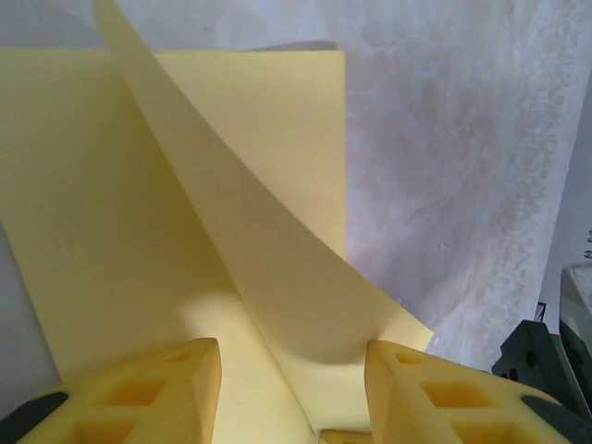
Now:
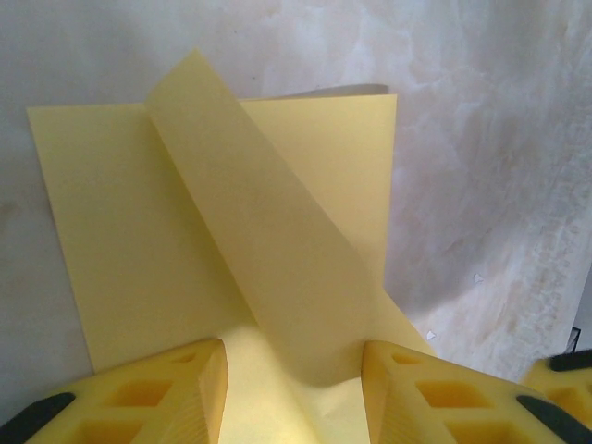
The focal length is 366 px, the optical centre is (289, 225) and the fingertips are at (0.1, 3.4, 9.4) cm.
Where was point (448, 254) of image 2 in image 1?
[412, 221]
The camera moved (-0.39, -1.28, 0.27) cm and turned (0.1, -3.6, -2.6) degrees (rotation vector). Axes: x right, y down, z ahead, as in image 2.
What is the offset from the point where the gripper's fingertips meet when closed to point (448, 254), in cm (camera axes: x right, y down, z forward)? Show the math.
In image 1: (412, 221)
Lens distortion: small
Corrected for the turn = (412, 221) rotated by (-0.1, 3.6, 2.6) degrees = (438, 228)
Shift in y = 228 - 254 = -26 px
Pixels from centre = 228 - 225 = 3 px
Depth = (focal length * move down - pixels from centre * move ahead) / shift = (366 * (-1.28) - 3 * 0.27) / (-26) = (-468.48 - 0.81) / (-26) = -469.29 / (-26) = 18.0 cm
Right of the camera = (x - centre x) * depth / focal length = (448 - 289) * 18.0 / 366 = 7.8 cm
Down from the camera = (y - centre y) * depth / focal length = (254 - 225) * 18.0 / 366 = 1.4 cm
From the fingertips = (right, down, depth) - fingertips = (7.8, 1.4, 18.0) - (0.1, 3.4, 9.4) = (7.7, -2.0, 8.6) cm
Between the fingers? no
